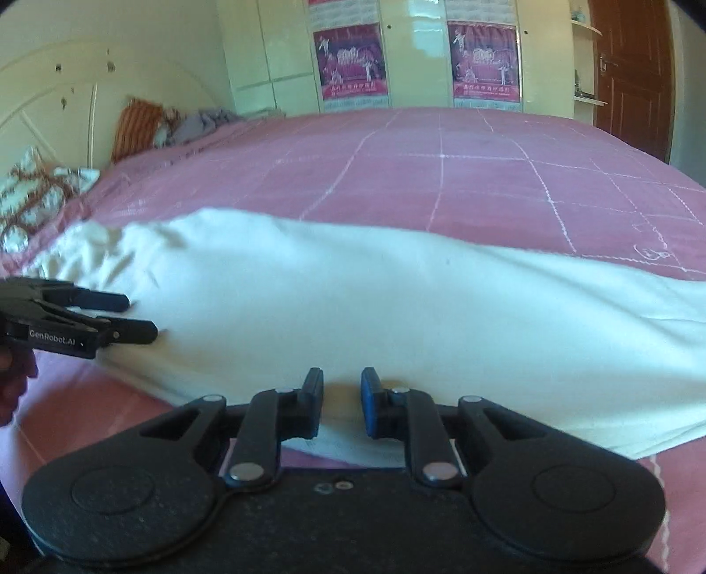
Q1. distance from camera to pixel x=542, y=106 in mm?
A1. 1371 mm

Q2. For this image, determine the depth of pixel x=565, y=223. (Unit: mm)
A2. 299 mm

Q3. Quick one: pixel x=205, y=84 nearer the lens than pixel x=147, y=527?
A3. no

Q4. How far from pixel x=361, y=32 is pixel x=147, y=527 in mm?
A4. 2032 mm

Q5. Say how far pixel x=542, y=106 is from pixel x=205, y=84. (Unit: mm)
A5. 1932 mm

Q6. What depth would a depth sensor at the camera report for pixel x=343, y=316 in mm?
A6. 208 mm

Q7. How much distance separates the camera from pixel x=361, y=32 in mm?
A7. 1378 mm

Q8. Depth reading at pixel x=359, y=171 in mm?
A8. 482 mm

